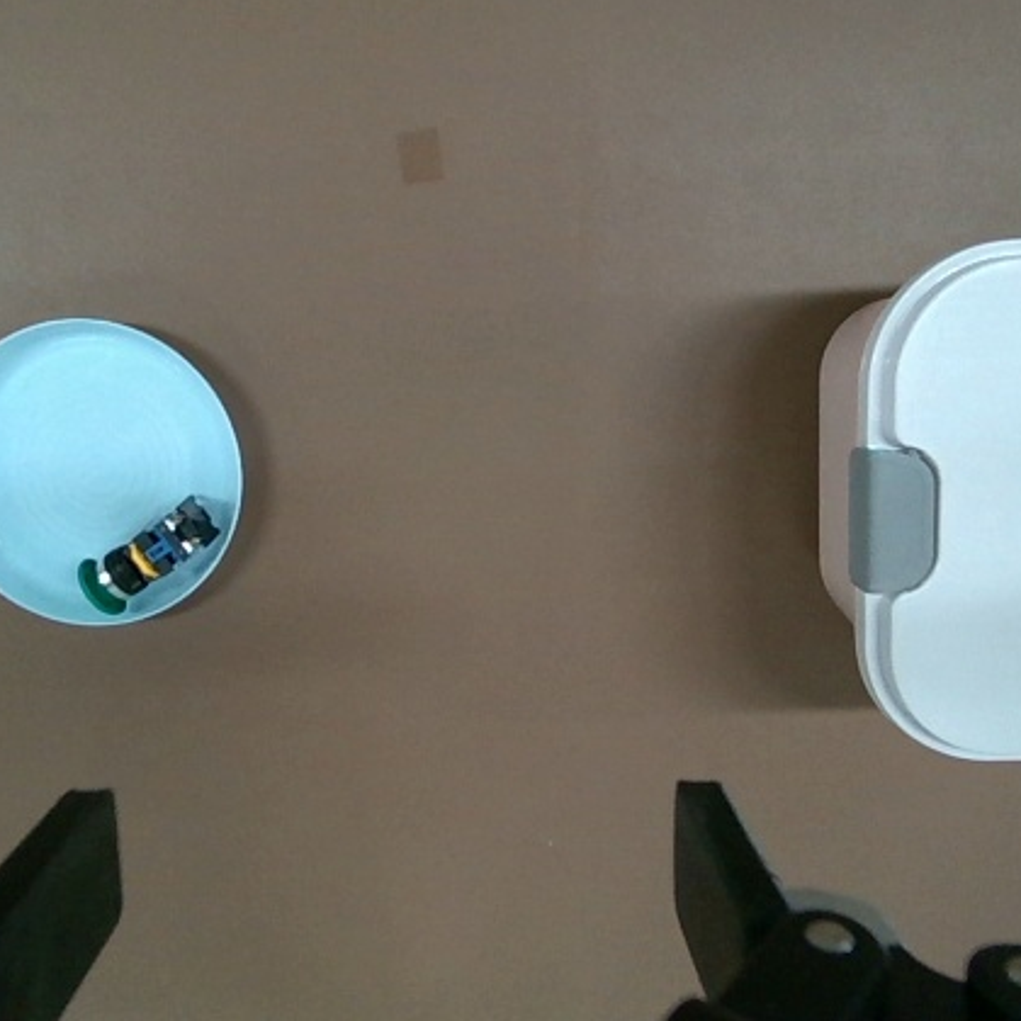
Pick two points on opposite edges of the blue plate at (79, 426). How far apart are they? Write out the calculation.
Actual size ~ 18.4 cm
Edges: (87, 319), (87, 623)
Size in the image = 623 - 319 = 304 px
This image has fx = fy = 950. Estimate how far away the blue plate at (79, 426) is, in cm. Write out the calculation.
Distance from the camera = focal length * actual size / size in the image = 950 * 18.4 / 304 = 57.5 cm
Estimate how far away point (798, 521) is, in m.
0.572
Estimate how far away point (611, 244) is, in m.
0.550
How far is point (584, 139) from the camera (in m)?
0.542
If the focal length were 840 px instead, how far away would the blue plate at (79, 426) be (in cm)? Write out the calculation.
Distance from the camera = focal length * actual size / size in the image = 840 * 18.4 / 304 = 50.8 cm
